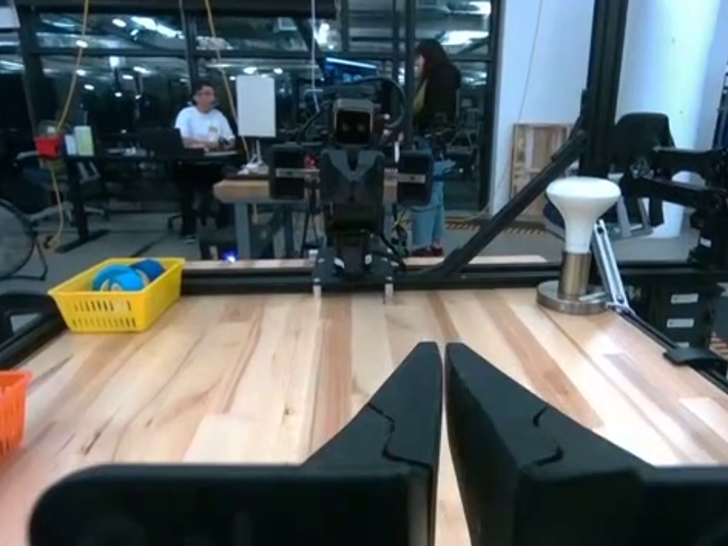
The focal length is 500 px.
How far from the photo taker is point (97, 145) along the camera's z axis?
13.237 feet

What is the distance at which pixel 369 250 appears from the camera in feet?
2.519

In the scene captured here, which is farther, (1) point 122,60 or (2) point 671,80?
(1) point 122,60

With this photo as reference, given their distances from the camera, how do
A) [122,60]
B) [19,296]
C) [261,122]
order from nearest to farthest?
[19,296] → [261,122] → [122,60]

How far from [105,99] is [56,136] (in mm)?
704

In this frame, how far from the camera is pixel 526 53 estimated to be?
14.687ft

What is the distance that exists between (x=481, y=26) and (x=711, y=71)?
77.80 inches

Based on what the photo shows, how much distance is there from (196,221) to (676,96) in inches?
145.28

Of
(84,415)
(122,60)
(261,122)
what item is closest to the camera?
(84,415)

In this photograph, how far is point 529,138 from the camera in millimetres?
4644

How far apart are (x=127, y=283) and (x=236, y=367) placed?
0.705 feet

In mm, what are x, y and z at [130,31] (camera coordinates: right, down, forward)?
(-1976, -2051, 4366)

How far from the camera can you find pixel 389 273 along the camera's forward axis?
75.4 centimetres

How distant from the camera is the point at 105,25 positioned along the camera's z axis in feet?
14.308

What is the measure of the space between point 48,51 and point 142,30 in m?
0.802

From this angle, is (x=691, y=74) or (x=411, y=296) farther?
(x=691, y=74)

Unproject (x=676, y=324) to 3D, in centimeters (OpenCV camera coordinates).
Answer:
(51.4, 8.5, 78.2)

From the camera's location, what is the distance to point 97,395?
0.491 metres

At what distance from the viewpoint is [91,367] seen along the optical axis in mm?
547

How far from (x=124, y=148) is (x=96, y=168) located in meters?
0.416

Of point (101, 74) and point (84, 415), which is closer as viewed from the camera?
point (84, 415)

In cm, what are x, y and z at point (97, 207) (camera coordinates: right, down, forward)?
(-235.1, -58.1, 458.5)

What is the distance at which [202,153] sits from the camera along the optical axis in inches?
148.18
